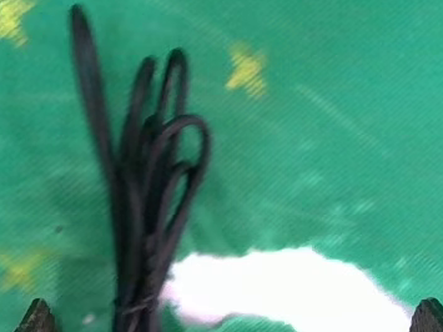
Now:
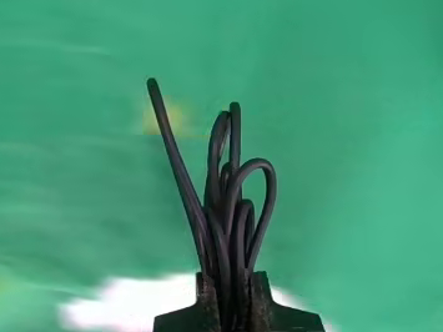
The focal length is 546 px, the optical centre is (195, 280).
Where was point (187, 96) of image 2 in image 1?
[274, 46]
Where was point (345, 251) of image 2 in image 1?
[438, 230]
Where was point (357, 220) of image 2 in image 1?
out of view
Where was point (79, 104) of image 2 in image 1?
[152, 51]
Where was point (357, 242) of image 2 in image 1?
out of view
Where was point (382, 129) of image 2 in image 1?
out of view
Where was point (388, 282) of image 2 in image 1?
out of view
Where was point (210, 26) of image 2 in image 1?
out of view
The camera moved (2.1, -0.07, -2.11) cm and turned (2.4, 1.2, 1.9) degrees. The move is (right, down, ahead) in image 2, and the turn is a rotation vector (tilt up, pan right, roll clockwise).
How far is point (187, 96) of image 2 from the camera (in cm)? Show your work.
In image 1: (274, 46)
Lens distortion: small
Without the rotation = (274, 46) rotated by (-2.4, -1.2, -1.9) degrees = (254, 71)
Disparity in x = 254 - 187 = 67 px
Pixels from centre = 254 - 195 = 59 px
Depth = (focal length * move right - pixels from centre * move ahead) / disparity = (546 * 2.1 - 59 * (-2.11)) / 67 = (1146.6 - (-124.49)) / 67 = 1271.09 / 67 = 19.0 cm
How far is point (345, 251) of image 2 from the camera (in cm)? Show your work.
In image 1: (438, 230)
Lens distortion: small
Without the rotation = (438, 230) rotated by (-2.4, -1.2, -1.9) degrees = (422, 246)
Disparity in x = 422 - 345 = 77 px
Pixels from centre = 422 - 195 = 227 px
Depth = (focal length * move right - pixels from centre * move ahead) / disparity = (546 * 2.1 - 227 * (-2.11)) / 77 = (1146.6 - (-478.97)) / 77 = 1625.57 / 77 = 21.1 cm
